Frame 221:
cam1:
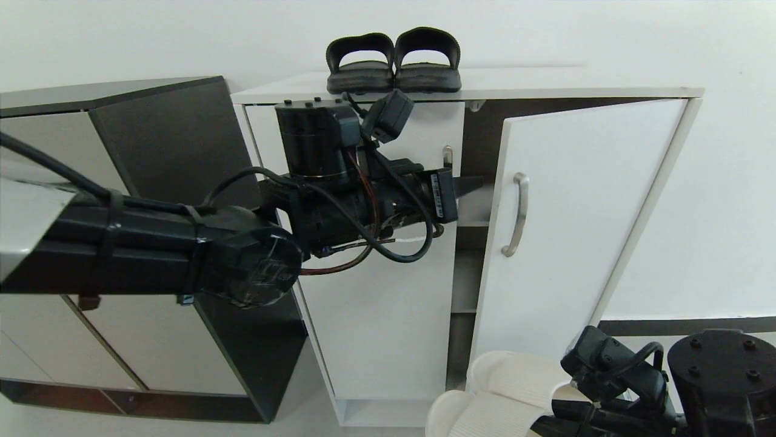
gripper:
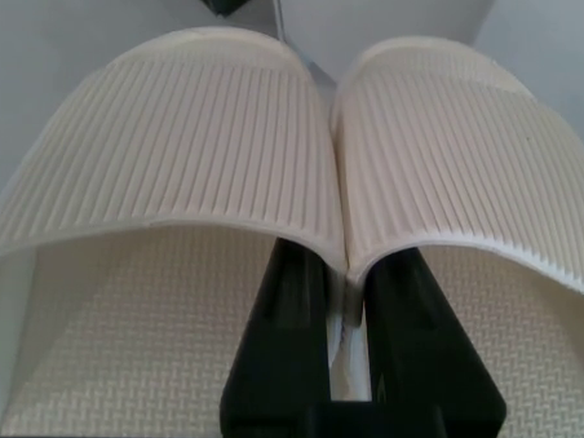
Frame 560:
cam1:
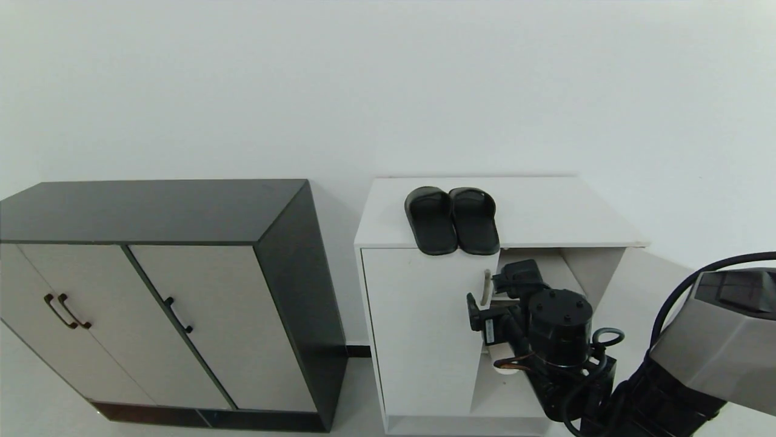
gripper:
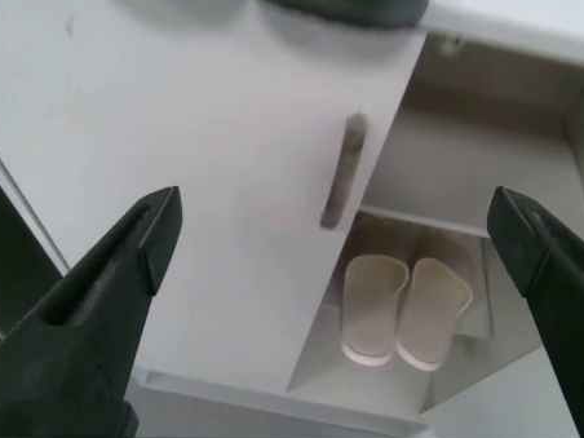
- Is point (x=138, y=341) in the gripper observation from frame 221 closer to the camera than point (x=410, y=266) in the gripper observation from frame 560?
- Yep.
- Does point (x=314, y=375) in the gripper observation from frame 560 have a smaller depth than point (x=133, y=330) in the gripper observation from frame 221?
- Nope.
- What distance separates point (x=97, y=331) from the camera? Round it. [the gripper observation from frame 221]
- 14cm.
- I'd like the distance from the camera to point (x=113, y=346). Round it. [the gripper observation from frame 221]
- 14cm.
